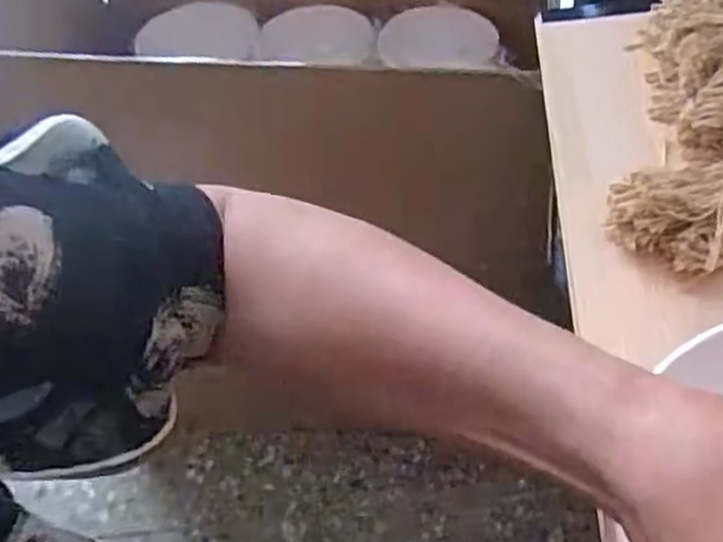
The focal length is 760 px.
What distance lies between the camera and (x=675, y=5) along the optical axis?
22.95 inches

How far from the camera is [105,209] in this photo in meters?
0.313

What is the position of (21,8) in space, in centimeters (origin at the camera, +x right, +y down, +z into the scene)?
(-50.0, -40.2, 126.6)

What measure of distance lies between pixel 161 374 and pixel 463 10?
928 millimetres

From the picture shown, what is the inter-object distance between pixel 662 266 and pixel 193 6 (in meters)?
0.963

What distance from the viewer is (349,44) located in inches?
47.27

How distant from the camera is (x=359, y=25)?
46.12 inches

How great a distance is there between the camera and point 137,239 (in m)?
0.316

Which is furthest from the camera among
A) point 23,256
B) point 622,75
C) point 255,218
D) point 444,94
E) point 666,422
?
point 444,94

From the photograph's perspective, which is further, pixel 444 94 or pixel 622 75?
pixel 444 94

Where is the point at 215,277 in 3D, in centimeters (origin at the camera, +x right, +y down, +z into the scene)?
(-5.7, 0.2, 33.3)

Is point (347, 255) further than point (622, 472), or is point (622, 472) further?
point (347, 255)

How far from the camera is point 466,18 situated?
1112 millimetres

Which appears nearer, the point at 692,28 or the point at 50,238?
the point at 50,238

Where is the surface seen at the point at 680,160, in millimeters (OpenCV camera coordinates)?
(229, -79, 512)

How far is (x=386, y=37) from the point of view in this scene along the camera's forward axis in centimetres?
116.8

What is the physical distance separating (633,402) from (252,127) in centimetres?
61.8

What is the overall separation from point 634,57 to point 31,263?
495 millimetres

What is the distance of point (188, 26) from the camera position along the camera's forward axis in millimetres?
1239

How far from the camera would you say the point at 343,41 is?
1204 mm

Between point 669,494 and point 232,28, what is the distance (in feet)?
3.793

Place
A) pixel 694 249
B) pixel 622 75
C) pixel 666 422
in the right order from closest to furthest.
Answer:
pixel 666 422
pixel 694 249
pixel 622 75

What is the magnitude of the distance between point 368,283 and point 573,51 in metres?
0.435
